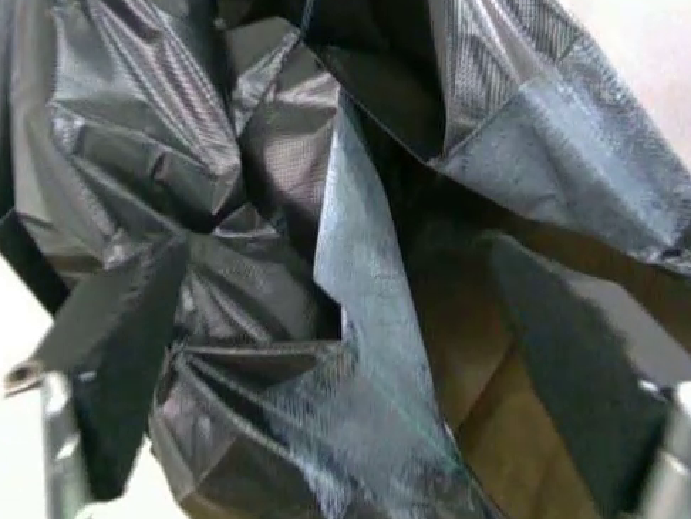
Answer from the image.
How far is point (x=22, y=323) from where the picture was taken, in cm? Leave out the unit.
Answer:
27
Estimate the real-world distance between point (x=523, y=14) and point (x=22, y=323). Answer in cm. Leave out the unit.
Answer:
30
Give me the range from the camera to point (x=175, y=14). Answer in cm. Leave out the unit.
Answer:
15
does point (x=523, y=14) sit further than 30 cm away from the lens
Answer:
No.
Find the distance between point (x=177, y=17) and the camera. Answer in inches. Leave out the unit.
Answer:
6
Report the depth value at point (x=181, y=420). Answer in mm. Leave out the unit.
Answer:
132
